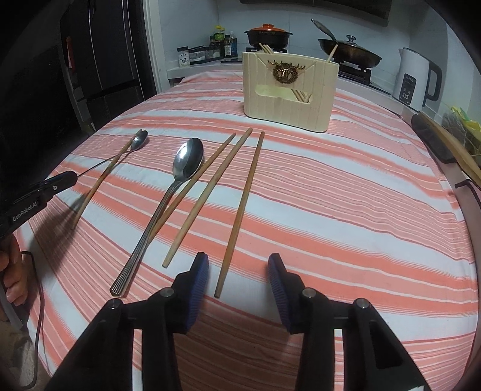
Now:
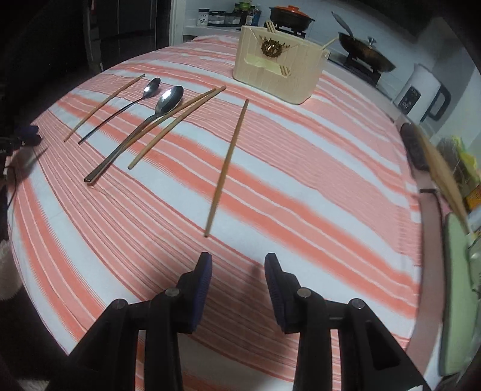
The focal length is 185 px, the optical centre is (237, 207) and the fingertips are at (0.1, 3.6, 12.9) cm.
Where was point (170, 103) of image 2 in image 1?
[191, 163]
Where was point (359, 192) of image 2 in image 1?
[415, 214]
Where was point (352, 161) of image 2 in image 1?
[397, 182]
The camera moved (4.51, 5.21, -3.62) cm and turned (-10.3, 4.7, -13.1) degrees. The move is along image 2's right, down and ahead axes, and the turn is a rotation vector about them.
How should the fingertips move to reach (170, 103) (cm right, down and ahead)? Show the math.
In image 1: (191, 163)
Lens distortion: too large to triangulate
Depth by eye ≈ 22.6 cm
Right of the camera ≈ -9.7 cm
Down from the camera ≈ -15.1 cm
From the fingertips = (right, down, depth) − fingertips = (-9.7, -15.1, 22.6) − (0.1, 3.6, 12.9) = (-9.8, -18.7, 9.7) cm
Would the fingertips close on that exact spot? no
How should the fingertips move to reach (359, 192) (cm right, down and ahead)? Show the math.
In image 1: (415, 214)
Lens distortion: too large to triangulate
Depth by eye ≈ 21.3 cm
Right of the camera ≈ 16.8 cm
Down from the camera ≈ -2.2 cm
From the fingertips = (right, down, depth) − fingertips = (16.8, -2.2, 21.3) − (0.1, 3.6, 12.9) = (16.7, -5.8, 8.4) cm
Would the fingertips close on that exact spot? no
